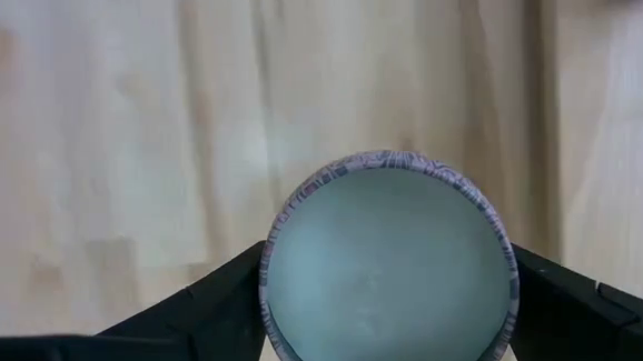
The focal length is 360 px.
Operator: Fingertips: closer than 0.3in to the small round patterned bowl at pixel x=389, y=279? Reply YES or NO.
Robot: NO
